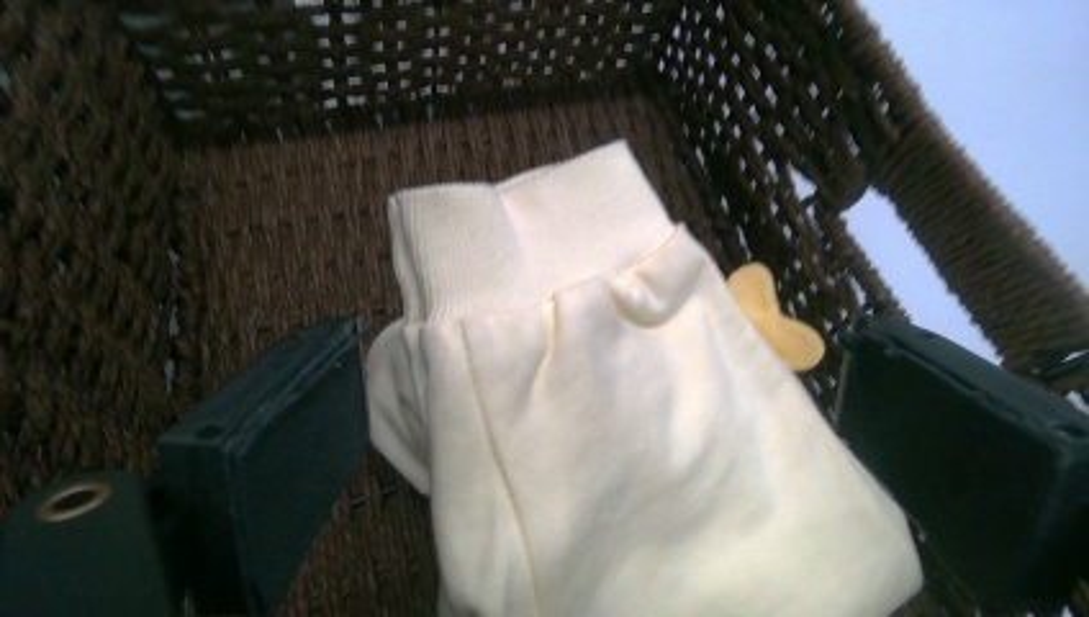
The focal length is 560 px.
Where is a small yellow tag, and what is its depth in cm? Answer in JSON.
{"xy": [776, 325], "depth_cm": 21.7}
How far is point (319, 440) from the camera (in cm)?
7.7
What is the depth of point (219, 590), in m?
0.06
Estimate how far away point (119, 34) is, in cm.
21.0
